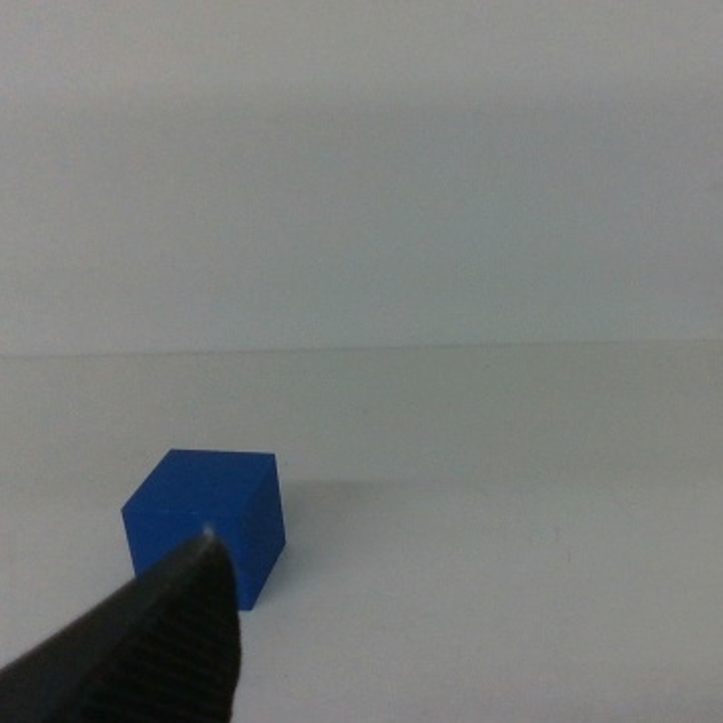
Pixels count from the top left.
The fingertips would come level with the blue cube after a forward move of 24.8 centimeters.
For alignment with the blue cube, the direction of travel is left.
